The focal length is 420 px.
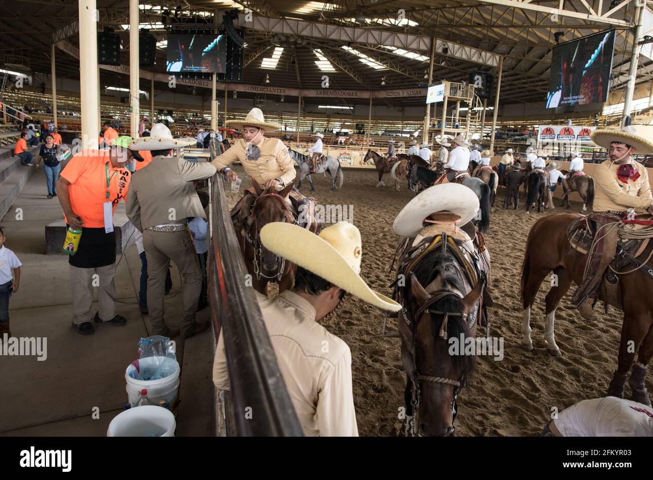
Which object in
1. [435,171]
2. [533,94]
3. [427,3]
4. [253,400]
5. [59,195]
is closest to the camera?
[253,400]

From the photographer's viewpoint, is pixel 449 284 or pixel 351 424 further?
pixel 449 284

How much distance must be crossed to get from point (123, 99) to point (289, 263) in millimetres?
44480

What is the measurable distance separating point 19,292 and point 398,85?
126 feet

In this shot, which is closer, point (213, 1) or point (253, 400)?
point (253, 400)

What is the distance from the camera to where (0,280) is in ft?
11.7

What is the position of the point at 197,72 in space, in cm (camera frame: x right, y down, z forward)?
(-605, -785, 1980)

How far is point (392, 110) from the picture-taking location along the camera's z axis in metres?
45.8

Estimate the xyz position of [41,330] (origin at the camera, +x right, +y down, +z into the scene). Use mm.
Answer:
(-2651, 845, 3928)

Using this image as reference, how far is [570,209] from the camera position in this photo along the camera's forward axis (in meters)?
15.5

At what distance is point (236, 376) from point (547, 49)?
27304 millimetres

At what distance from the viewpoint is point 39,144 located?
1801cm

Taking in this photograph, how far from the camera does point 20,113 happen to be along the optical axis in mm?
22150

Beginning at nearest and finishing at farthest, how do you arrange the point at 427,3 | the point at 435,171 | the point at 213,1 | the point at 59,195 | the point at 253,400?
the point at 253,400 → the point at 59,195 → the point at 435,171 → the point at 427,3 → the point at 213,1

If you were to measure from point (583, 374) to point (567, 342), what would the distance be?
0.74 meters

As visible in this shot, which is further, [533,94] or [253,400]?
[533,94]

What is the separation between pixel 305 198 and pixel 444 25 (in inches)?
740

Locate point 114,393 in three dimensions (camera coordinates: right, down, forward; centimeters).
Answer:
(-155, 113, 310)

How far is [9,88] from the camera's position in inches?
1371

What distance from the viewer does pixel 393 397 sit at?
3643 mm

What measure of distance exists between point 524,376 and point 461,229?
1.55 m

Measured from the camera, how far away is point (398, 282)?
3.33 metres

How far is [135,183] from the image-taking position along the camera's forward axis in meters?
3.78
